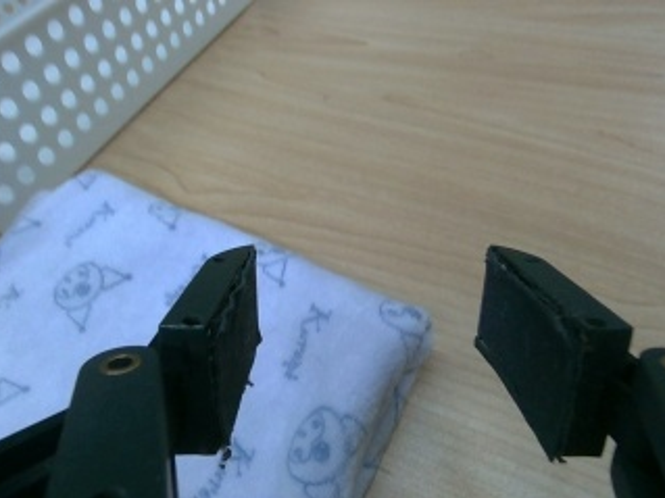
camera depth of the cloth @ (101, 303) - 17.3 centimeters
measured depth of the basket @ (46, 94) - 23.2 centimeters
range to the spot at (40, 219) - 20.0 centimeters
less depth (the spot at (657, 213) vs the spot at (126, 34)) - The spot at (657, 213)
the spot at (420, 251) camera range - 19.8 centimeters
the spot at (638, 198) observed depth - 20.0 centimeters
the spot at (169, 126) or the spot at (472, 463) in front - The spot at (472, 463)
